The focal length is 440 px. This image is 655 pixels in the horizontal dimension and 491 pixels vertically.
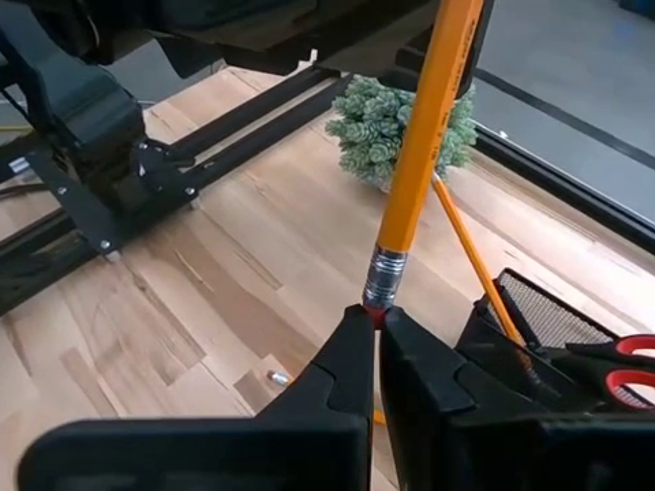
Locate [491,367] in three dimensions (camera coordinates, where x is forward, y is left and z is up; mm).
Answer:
(355, -134, -99)

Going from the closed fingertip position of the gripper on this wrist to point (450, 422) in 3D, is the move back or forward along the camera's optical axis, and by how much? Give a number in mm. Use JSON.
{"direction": "back", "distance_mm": 52}

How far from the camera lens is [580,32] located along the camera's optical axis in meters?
2.12

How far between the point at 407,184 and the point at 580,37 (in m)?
2.54

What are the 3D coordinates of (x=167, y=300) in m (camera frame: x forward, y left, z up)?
(0.447, 0.161, -0.055)

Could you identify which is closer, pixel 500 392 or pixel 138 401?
pixel 500 392

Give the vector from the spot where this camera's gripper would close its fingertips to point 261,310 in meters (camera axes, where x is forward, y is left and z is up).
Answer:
(0.329, 0.078, -0.045)

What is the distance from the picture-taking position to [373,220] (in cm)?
50.1

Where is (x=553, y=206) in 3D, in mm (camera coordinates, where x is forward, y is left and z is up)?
(506, -263, 45)

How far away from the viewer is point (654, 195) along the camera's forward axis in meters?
1.51

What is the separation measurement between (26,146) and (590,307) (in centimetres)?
67.4

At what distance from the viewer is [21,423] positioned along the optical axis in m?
0.38

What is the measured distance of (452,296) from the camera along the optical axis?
442 millimetres

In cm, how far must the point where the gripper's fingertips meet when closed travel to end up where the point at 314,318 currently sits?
32.8

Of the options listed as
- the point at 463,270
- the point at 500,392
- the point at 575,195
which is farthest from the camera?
the point at 575,195

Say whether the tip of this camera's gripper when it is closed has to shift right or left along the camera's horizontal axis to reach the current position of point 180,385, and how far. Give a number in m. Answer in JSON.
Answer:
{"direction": "left", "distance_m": 0.144}

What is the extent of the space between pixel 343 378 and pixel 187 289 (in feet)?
1.35

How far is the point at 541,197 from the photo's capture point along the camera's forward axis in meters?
0.52

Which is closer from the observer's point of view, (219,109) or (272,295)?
(272,295)

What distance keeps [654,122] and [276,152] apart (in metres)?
1.83

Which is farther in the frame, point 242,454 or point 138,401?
point 138,401

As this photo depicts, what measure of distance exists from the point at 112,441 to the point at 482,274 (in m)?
0.32

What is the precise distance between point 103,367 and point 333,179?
316 millimetres

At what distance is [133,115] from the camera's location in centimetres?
41.5

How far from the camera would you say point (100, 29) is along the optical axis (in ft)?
0.76

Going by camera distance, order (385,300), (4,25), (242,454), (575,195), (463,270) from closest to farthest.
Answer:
(242,454) → (385,300) → (4,25) → (463,270) → (575,195)

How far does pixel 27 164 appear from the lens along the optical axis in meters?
0.55
